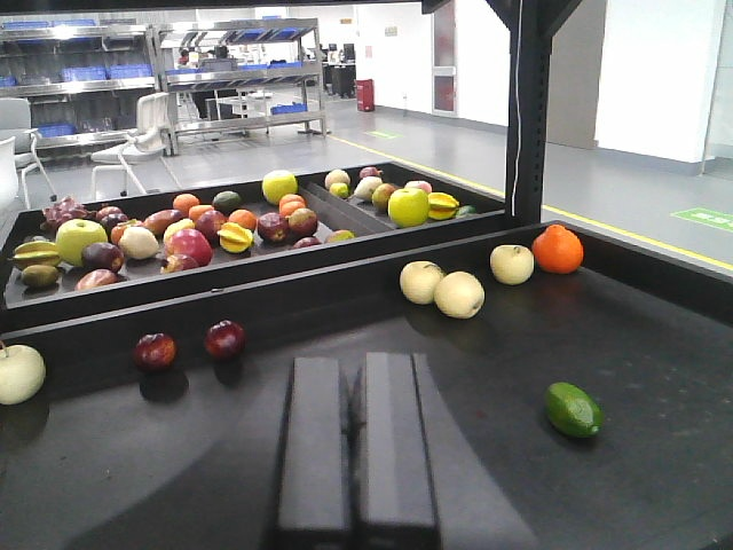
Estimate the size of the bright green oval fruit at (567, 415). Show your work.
Real span ≈ 5.3 cm
Opposite edges: (557, 427), (586, 394)
Span in pixels = √((586 − 557)² + (427 − 394)²) = 44 px
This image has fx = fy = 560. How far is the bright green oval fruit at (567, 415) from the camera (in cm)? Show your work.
Distance = focal length × real span ÷ span in pixels = 560 × 5.3 ÷ 44 = 67.5 cm
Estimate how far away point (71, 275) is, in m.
1.262
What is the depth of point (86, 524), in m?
0.579
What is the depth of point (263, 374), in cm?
84.6
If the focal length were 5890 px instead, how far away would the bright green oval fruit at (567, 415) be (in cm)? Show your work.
Distance = focal length × real span ÷ span in pixels = 5890 × 5.3 ÷ 44 = 709.5 cm
